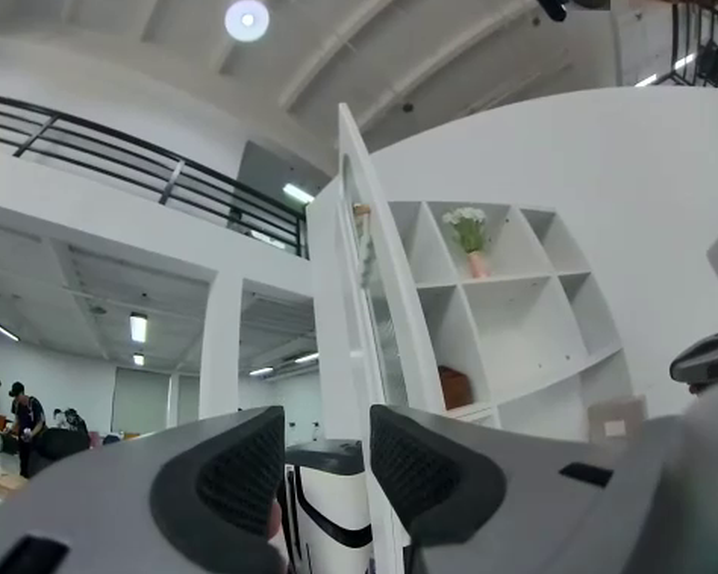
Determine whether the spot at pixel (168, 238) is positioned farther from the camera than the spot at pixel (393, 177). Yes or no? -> No.
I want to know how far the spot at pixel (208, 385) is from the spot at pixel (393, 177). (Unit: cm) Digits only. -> 218
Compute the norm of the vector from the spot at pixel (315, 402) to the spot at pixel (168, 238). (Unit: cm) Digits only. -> 472
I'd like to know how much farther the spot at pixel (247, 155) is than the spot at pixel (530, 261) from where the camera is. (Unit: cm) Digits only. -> 239
